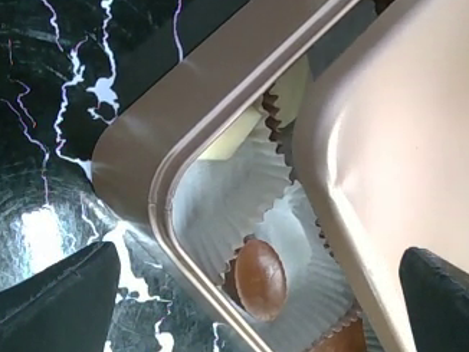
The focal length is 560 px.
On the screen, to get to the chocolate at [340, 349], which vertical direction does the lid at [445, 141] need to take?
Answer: down
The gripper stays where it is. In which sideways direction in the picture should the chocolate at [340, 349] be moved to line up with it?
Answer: left
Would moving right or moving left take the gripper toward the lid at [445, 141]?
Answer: right
